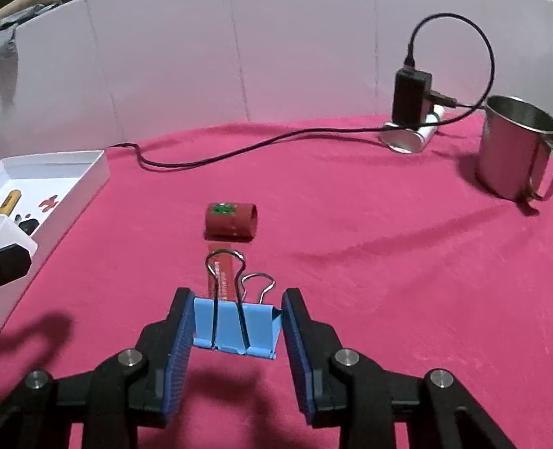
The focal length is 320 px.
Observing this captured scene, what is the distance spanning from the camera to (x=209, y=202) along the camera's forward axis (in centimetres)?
32.4

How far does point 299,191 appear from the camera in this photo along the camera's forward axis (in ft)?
1.061

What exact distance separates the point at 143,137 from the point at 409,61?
0.388m

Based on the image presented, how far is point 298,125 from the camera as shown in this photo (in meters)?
0.439

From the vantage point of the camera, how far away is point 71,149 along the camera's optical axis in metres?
0.446

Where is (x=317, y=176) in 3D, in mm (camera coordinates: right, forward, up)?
(44, 342, 51)

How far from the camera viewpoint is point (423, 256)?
0.805ft

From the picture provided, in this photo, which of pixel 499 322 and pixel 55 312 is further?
pixel 55 312

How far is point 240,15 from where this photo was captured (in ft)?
1.148

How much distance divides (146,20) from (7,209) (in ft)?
1.065

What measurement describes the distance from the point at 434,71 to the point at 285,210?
33.8 centimetres

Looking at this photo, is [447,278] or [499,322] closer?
[499,322]

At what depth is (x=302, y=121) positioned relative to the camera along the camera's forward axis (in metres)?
0.452

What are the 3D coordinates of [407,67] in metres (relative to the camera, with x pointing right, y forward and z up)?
(0.156, 0.316, 0.176)

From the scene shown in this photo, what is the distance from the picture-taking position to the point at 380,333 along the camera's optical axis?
0.201 m

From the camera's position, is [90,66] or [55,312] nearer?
[55,312]

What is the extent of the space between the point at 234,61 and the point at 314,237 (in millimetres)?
272

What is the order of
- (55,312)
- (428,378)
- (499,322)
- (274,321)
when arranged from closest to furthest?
(428,378) → (274,321) → (499,322) → (55,312)

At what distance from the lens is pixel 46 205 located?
0.342 meters

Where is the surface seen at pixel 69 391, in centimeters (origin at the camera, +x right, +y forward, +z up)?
(-5.1, 6.1, -4.4)

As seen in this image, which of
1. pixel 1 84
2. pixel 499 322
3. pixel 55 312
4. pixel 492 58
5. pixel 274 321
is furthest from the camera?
pixel 1 84

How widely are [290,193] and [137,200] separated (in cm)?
17.1

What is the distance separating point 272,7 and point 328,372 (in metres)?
0.417
